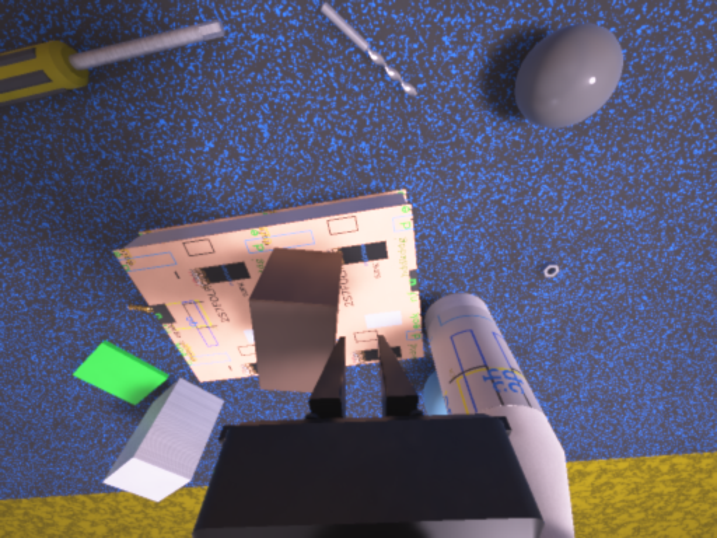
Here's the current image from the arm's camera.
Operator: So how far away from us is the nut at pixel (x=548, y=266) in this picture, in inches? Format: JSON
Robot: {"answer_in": 8.9}
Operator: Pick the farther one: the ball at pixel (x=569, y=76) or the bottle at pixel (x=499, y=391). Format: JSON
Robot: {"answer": "bottle"}
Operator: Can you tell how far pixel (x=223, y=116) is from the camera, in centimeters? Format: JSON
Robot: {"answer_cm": 17.9}
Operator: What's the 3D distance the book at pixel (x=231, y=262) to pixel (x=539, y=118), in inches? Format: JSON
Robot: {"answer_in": 7.4}
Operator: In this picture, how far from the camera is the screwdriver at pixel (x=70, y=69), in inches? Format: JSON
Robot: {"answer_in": 6.1}
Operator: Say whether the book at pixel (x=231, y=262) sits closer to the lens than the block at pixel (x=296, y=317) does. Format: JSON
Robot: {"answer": false}
